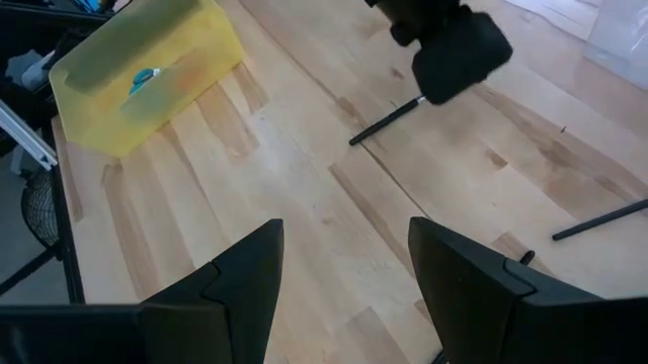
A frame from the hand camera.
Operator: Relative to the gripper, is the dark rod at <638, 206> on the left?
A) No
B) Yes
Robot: A
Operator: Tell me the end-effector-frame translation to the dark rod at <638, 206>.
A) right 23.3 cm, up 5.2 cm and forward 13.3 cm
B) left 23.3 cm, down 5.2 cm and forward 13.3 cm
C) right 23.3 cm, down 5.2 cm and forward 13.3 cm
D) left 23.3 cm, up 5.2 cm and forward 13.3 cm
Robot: C
